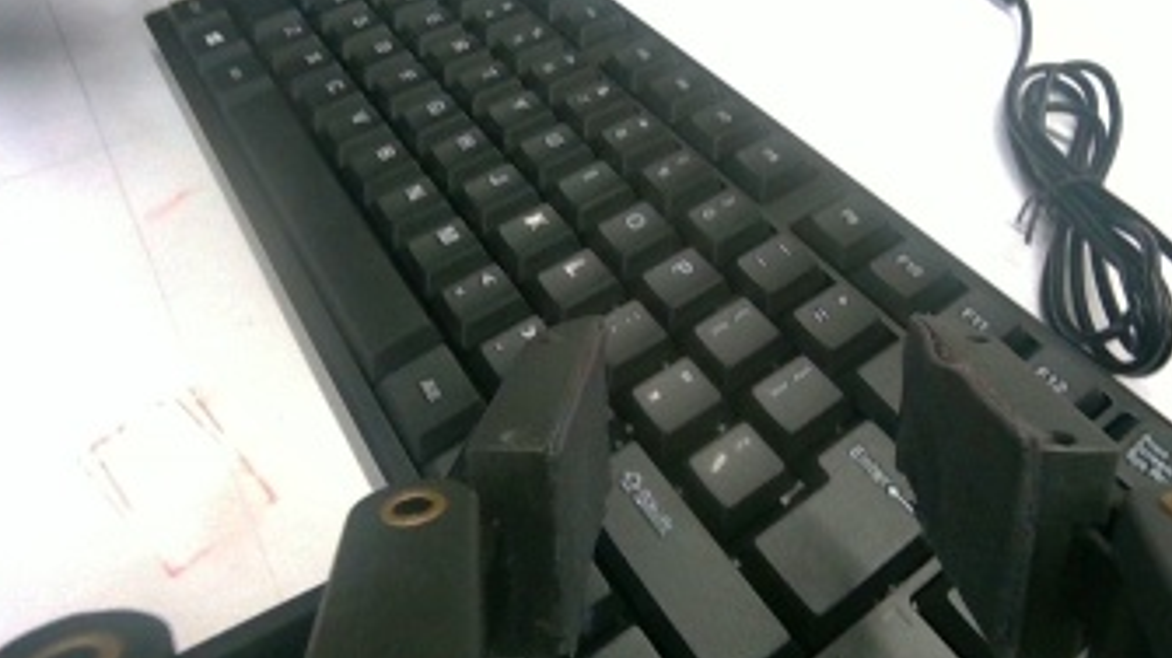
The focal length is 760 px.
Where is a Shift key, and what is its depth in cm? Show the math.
Position in the image: (722, 642)
Opposite edges: (641, 612), (721, 550)
Apparent span = √((721 − 641)² + (612 − 550)²) = 101 px
Actual span ≈ 1.7 cm
Distance = focal length × actual span / apparent span = 760 × 1.7 / 101 = 12.8 cm
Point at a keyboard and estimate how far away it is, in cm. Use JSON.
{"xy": [502, 169], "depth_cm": 19.1}
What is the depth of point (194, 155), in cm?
22.9
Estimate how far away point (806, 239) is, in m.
0.178
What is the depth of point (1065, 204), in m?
0.197
